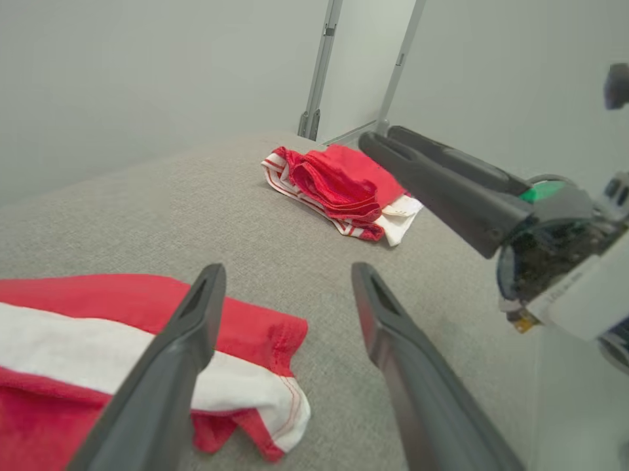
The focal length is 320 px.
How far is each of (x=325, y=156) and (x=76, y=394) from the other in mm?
306

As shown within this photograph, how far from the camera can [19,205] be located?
0.270 m

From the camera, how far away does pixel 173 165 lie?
38.8cm

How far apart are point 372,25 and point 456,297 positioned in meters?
1.162

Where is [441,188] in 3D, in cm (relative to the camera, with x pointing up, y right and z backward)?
(2.2, 6.1, -15.9)

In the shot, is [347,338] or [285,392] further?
[347,338]

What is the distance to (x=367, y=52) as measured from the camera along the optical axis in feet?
4.017

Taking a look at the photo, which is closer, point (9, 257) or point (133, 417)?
point (133, 417)

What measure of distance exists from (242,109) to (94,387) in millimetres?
860

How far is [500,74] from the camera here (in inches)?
32.78

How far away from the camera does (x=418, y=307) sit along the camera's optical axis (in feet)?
0.956

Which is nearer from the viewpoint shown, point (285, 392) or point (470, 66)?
point (285, 392)

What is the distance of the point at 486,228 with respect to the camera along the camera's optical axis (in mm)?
144

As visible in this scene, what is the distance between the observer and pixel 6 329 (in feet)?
0.381

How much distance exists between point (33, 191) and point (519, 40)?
1093 mm

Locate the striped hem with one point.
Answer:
(40,328)

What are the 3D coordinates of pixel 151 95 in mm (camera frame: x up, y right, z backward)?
(288, -334, -650)

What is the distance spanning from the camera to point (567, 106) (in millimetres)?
772
